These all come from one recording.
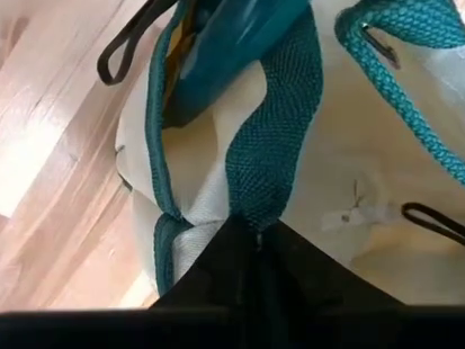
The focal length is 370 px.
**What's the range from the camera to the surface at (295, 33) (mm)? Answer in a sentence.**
The surface at (295, 33) lies at roughly 95 millimeters from the camera.

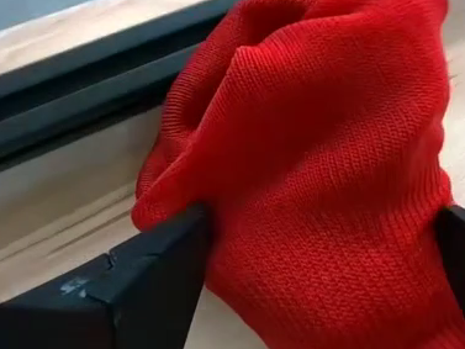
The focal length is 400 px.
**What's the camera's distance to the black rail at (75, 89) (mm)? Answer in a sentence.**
Along the camera's viewing axis, the black rail at (75, 89) is 117 millimeters out.

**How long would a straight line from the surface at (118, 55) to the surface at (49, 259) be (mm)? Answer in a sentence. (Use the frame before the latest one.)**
Measured point to point, the surface at (118, 55) and the surface at (49, 259) are 133 millimeters apart.

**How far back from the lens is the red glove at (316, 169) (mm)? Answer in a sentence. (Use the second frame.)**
Judging by eye, the red glove at (316, 169) is 91 millimeters from the camera.

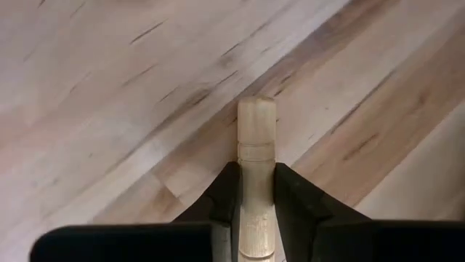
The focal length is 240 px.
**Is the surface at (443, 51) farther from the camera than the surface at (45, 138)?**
yes

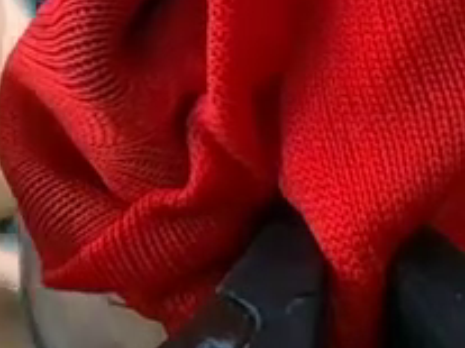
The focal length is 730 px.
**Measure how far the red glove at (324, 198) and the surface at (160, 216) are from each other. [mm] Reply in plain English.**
Straight-line distance, the red glove at (324, 198) to the surface at (160, 216): 24 millimeters.

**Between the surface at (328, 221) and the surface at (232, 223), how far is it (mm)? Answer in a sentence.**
A string stretched from the surface at (232, 223) to the surface at (328, 221) would measure 17 millimeters.

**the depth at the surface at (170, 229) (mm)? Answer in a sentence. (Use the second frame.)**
The camera's distance to the surface at (170, 229) comes out to 91 millimeters.

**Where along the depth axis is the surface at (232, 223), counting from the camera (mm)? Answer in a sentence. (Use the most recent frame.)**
In camera coordinates, the surface at (232, 223) has a depth of 99 millimeters.

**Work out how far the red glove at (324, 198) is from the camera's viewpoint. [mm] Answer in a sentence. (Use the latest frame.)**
Looking through the camera, the red glove at (324, 198) is about 87 millimeters away.

